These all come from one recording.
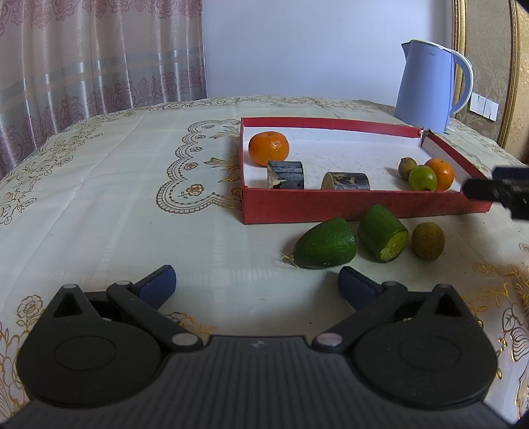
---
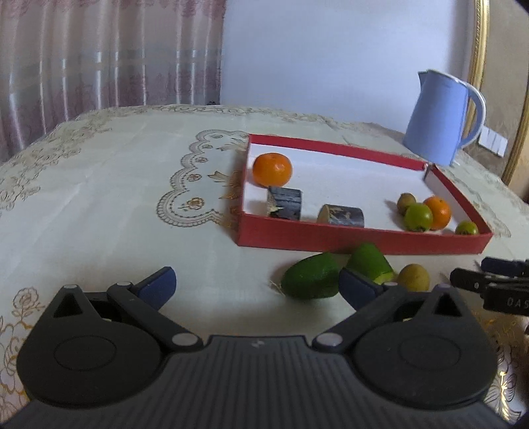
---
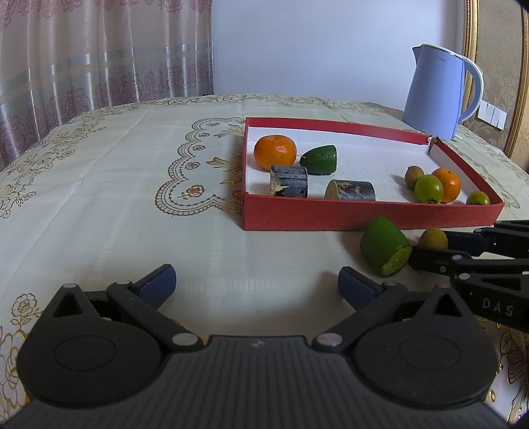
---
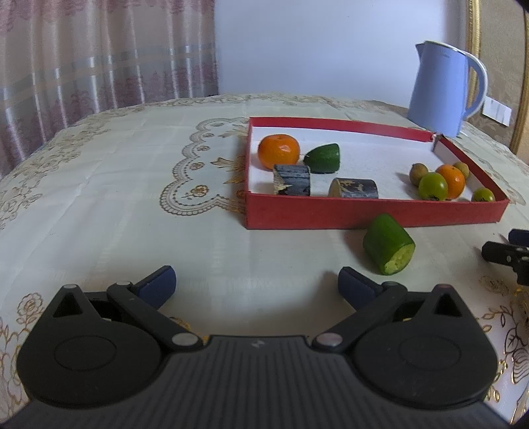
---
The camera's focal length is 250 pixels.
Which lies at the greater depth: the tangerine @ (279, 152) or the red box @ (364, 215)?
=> the tangerine
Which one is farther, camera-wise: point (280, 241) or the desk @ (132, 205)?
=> the desk @ (132, 205)
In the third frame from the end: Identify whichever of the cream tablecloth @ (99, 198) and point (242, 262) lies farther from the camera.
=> the cream tablecloth @ (99, 198)
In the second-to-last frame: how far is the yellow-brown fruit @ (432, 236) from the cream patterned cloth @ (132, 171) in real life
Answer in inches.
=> about 12.0 in
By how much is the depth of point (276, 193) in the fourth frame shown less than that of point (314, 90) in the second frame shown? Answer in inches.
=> 34.3 in
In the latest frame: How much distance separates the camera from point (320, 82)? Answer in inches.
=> about 40.7 in
